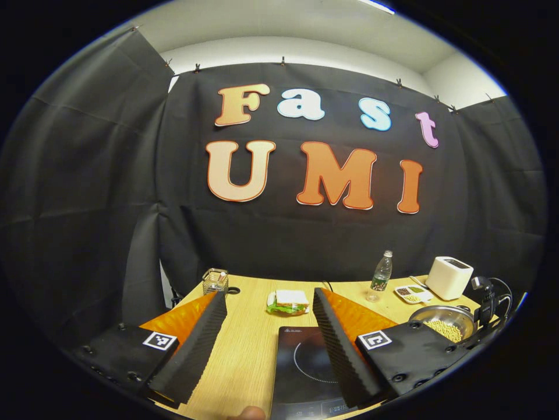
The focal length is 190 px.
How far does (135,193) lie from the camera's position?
2.204ft

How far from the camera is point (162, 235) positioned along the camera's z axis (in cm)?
81.9

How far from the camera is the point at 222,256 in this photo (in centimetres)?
84.2

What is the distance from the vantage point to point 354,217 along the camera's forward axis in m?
0.81

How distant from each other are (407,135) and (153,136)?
1.35 meters

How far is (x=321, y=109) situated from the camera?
2.510ft

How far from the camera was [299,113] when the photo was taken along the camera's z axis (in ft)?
2.53

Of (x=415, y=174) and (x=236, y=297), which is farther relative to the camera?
(x=415, y=174)

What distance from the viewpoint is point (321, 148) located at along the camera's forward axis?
2.538 feet

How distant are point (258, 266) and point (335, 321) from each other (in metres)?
0.80

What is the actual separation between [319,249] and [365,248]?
0.762 feet

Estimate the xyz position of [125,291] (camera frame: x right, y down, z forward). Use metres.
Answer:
(-0.719, 0.440, 0.567)

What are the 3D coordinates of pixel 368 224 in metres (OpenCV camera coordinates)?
(0.424, 0.077, 0.807)

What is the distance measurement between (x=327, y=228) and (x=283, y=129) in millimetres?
544

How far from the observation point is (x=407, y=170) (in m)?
0.77

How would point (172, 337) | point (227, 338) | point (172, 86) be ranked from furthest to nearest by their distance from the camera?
1. point (172, 86)
2. point (227, 338)
3. point (172, 337)

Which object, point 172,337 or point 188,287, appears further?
point 188,287
